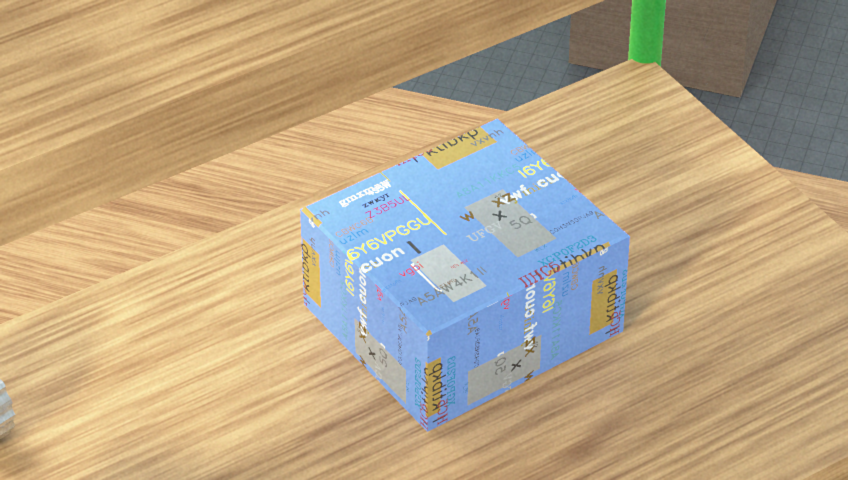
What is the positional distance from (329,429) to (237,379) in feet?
0.101

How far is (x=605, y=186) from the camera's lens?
0.774m

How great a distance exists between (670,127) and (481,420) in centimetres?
13.2

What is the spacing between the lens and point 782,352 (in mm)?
724

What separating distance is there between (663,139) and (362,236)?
124 mm

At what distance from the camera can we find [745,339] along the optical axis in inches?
28.66

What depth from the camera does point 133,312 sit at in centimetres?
73.5

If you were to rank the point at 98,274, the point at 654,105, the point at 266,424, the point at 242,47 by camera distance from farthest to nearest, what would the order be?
1. the point at 98,274
2. the point at 654,105
3. the point at 266,424
4. the point at 242,47

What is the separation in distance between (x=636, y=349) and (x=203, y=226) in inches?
15.36

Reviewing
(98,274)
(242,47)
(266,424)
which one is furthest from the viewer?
(98,274)

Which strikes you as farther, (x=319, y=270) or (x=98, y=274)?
(x=98, y=274)

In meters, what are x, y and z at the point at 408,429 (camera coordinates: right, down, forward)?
(-0.004, 0.049, 0.703)

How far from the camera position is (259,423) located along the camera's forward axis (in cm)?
70.5

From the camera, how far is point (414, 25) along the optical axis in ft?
1.674

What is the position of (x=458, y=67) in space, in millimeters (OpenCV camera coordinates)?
(34, -169, 2644)

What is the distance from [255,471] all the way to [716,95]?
6.423ft

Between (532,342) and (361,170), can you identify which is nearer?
(532,342)

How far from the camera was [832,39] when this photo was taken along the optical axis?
267.7 centimetres

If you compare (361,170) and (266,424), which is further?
(361,170)

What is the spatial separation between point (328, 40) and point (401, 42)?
0.017 meters

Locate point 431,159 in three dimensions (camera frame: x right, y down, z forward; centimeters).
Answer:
(0.2, -2.2, 72.7)

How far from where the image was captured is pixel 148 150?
0.490 m

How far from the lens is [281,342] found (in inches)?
28.62
